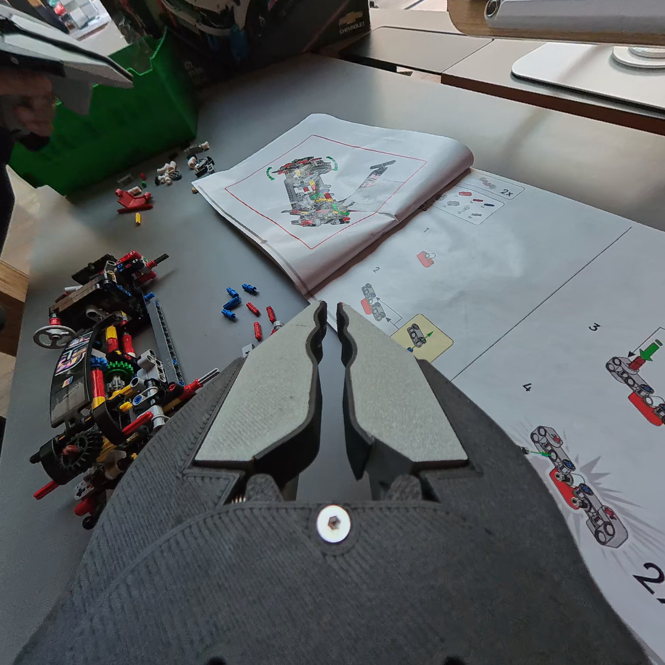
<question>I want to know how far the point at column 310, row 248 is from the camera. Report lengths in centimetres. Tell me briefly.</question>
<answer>From the lens, the point at column 310, row 248 is about 22.3 cm away.</answer>
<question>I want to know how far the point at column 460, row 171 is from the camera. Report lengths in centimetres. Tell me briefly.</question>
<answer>From the lens, the point at column 460, row 171 is about 24.2 cm away.</answer>
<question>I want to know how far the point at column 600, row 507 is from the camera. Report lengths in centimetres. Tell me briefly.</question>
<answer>From the lens, the point at column 600, row 507 is about 12.1 cm away.</answer>
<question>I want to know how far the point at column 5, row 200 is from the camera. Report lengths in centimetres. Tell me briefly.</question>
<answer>From the lens, the point at column 5, row 200 is about 36.3 cm away.</answer>
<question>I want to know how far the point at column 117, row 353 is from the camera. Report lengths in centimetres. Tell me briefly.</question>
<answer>From the lens, the point at column 117, row 353 is about 20.9 cm away.</answer>
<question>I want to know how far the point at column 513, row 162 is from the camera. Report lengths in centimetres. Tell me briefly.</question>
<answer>From the lens, the point at column 513, row 162 is about 24.5 cm away.</answer>
